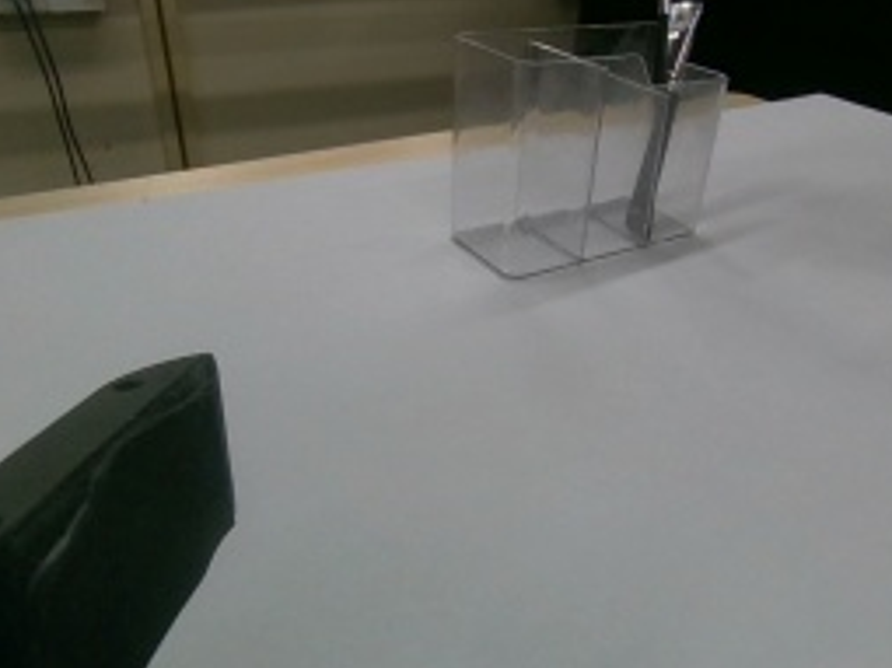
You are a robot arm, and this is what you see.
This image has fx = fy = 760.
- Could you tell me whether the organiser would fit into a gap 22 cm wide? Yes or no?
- Yes
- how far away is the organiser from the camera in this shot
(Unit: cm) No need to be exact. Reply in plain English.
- The camera is 34 cm from the organiser.
